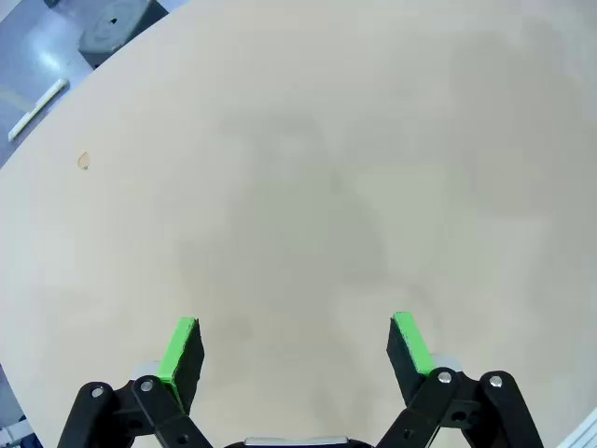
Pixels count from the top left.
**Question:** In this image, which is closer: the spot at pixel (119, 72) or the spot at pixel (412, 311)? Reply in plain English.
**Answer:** Comparing the spot at pixel (119, 72) and the spot at pixel (412, 311), the smaller distance from the camera belongs to the spot at pixel (412, 311).

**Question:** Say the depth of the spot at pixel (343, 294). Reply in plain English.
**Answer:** The spot at pixel (343, 294) lies at roughly 24.5 centimeters from the camera.

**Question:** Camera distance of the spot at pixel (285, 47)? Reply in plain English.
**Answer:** The spot at pixel (285, 47) has a depth from the camera of 27.5 centimeters.

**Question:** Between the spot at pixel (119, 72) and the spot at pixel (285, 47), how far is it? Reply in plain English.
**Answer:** Going straight from the spot at pixel (285, 47) to the spot at pixel (119, 72) covers 17.6 centimeters.

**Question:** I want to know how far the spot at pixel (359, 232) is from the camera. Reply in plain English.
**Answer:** The z-distance from the camera to the spot at pixel (359, 232) is 24.9 centimeters.

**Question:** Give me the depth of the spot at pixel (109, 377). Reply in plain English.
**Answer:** The depth of the spot at pixel (109, 377) is 25.6 centimeters.

